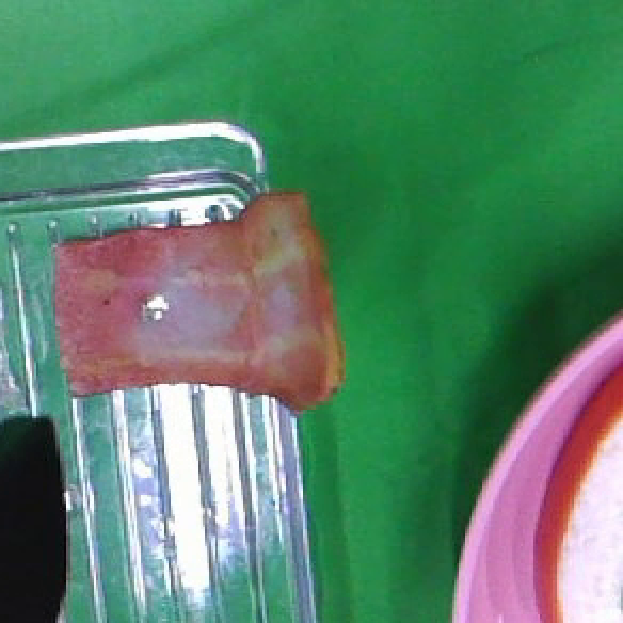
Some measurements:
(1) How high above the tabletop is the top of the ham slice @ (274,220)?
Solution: 8.1 cm
